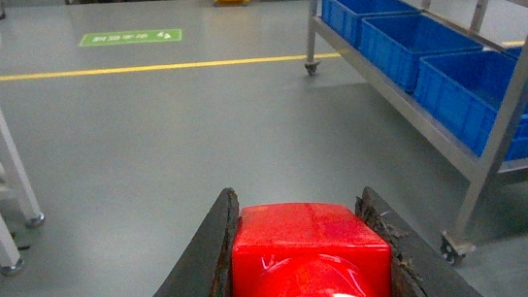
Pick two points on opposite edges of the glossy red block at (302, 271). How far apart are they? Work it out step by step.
Physical span ≈ 2.9 cm
Endpoints: (233, 271), (390, 271)
Span in the image = 390 - 233 = 157 px
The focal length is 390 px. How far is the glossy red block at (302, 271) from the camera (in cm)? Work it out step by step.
Distance from the camera = focal length · physical span / span in the image = 390 · 2.9 / 157 = 7.2 cm
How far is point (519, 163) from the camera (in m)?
1.11
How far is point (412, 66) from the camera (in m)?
1.44
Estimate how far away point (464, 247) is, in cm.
122.2
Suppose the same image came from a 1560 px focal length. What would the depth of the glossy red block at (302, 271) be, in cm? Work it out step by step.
Distance from the camera = focal length · physical span / span in the image = 1560 · 2.9 / 157 = 28.8 cm
